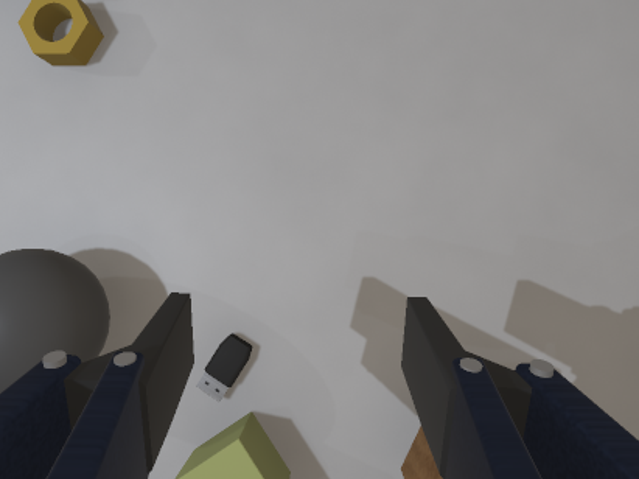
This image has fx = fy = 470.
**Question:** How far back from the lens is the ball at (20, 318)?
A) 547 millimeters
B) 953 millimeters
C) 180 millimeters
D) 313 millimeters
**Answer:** C) 180 millimeters

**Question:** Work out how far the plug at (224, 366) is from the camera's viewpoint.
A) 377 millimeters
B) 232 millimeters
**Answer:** B) 232 millimeters

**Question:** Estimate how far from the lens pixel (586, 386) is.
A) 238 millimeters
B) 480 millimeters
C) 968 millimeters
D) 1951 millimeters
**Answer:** A) 238 millimeters

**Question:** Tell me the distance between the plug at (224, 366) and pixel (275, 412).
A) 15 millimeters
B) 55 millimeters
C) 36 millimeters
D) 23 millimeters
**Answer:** C) 36 millimeters

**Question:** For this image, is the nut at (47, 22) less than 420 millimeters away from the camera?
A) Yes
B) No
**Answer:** A) Yes

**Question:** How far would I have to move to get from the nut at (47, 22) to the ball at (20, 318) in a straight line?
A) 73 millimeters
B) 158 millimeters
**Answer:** B) 158 millimeters

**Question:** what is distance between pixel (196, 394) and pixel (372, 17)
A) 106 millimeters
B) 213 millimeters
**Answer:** B) 213 millimeters

